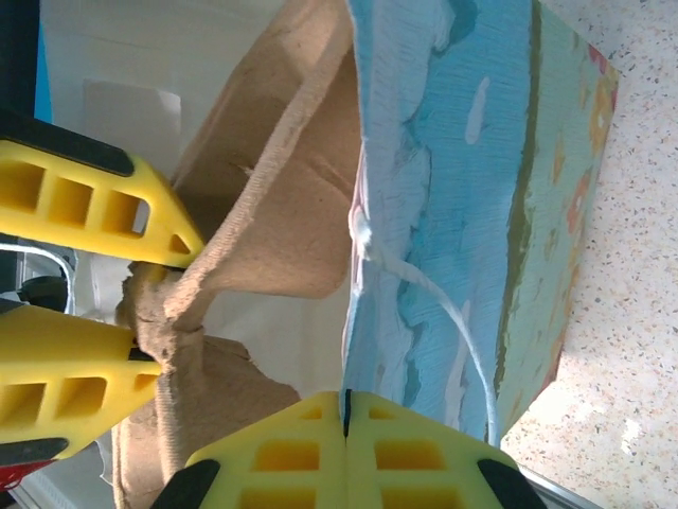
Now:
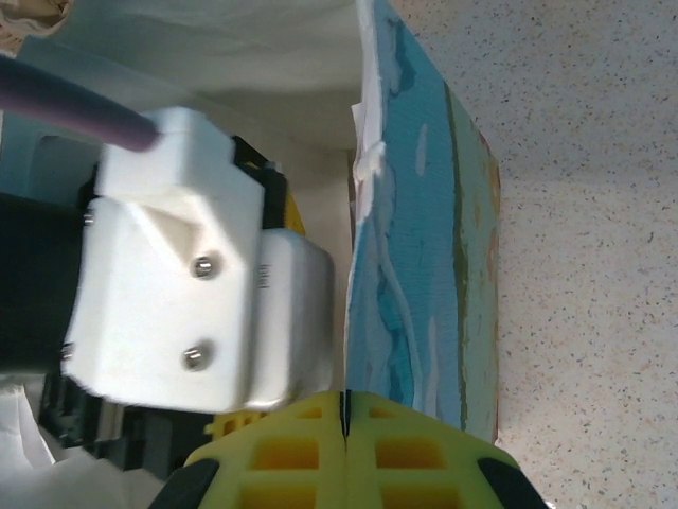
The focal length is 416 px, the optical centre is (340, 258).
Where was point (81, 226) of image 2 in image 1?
moved
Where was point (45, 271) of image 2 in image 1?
moved
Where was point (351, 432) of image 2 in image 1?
on the gripper
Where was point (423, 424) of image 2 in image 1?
on the gripper
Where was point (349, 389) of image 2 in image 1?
on the gripper
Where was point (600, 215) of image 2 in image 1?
out of view
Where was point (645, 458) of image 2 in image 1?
out of view
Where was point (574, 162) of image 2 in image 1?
out of view
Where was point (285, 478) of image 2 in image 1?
on the gripper
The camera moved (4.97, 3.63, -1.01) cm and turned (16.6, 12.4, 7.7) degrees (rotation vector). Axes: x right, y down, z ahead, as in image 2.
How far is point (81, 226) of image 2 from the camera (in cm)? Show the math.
Same point in image 1: it moved, so can't triangulate
Estimated depth ≈ 13.2 cm
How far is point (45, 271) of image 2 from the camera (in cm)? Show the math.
Same point in image 1: it moved, so can't triangulate
Estimated depth ≈ 11.9 cm
